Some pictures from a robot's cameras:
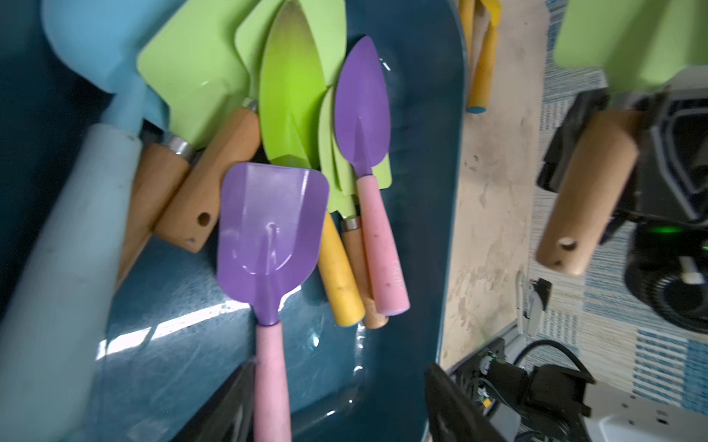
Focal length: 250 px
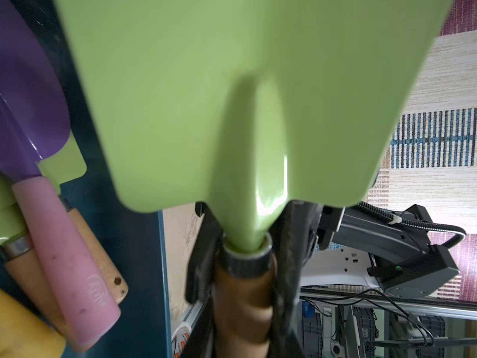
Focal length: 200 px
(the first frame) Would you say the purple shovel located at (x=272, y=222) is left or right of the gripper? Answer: Left.
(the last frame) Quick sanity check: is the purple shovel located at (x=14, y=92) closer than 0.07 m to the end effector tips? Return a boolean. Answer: False
